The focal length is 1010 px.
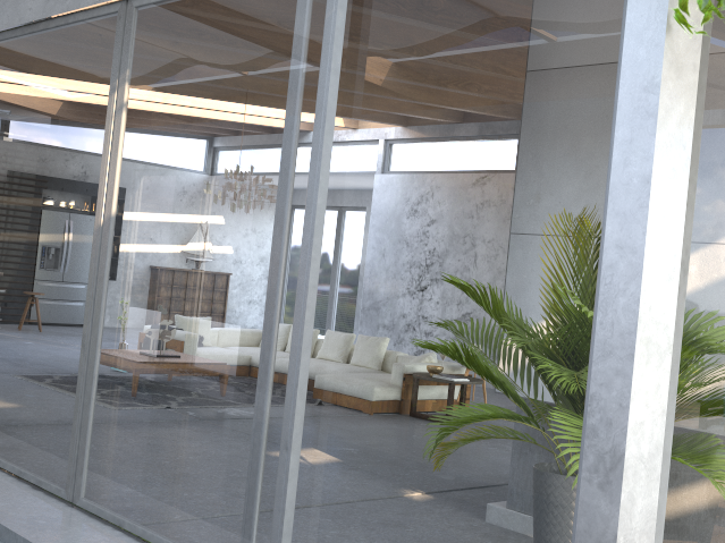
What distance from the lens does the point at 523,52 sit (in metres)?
3.49

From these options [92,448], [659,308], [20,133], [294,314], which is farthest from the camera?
[20,133]

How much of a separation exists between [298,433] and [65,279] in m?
2.27

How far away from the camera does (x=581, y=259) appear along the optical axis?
3227mm

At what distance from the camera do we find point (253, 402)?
4.38 m

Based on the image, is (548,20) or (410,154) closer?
(548,20)

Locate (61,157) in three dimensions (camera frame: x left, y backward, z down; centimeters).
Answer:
(174, -600, -67)

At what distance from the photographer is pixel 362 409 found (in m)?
3.97

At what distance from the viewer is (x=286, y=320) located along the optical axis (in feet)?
13.9

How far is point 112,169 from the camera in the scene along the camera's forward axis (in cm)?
550

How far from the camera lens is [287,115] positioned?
14.3 ft

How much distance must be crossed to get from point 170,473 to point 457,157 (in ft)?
7.14

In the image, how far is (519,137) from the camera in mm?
3470

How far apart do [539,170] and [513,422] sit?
0.86m

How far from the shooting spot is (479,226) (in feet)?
11.7

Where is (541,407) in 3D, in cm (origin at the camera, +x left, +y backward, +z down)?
(-59, -330, 45)

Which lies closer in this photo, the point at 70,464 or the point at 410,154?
the point at 410,154

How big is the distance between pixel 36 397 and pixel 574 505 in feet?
12.4

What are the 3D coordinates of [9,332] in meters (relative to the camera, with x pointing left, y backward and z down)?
(2.14, -6.34, 0.37)

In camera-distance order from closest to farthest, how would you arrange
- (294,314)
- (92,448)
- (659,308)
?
1. (659,308)
2. (294,314)
3. (92,448)

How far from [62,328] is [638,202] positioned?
3.81 meters

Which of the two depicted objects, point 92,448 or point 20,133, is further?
point 20,133

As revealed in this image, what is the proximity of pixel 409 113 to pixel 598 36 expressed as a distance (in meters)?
0.90
